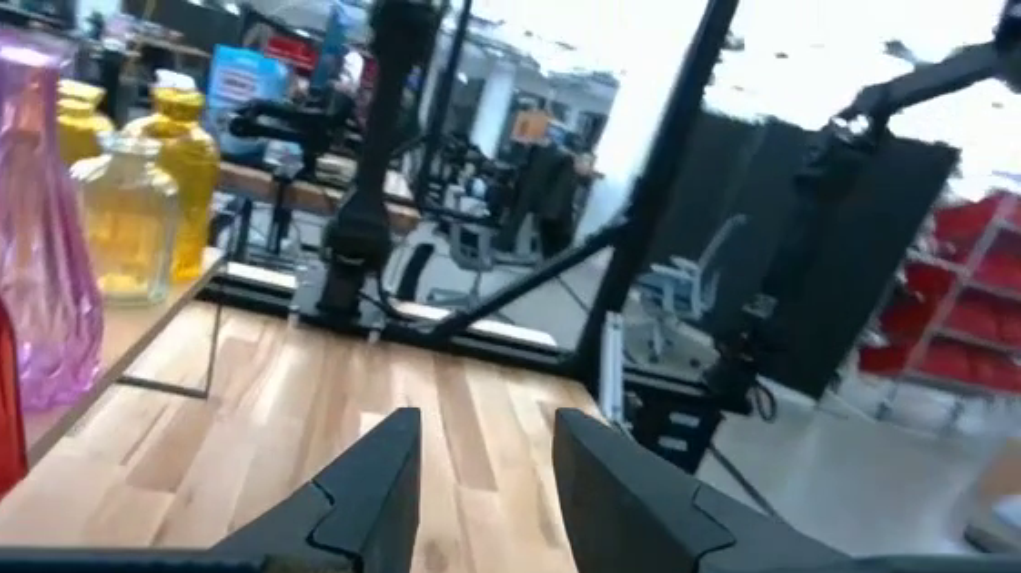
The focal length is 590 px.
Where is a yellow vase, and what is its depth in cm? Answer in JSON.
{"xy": [190, 157], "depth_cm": 39.2}
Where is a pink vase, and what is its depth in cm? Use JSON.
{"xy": [20, 226], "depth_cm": 22.7}
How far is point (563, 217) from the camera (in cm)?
315.0
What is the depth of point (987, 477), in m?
3.135
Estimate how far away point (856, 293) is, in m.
3.574
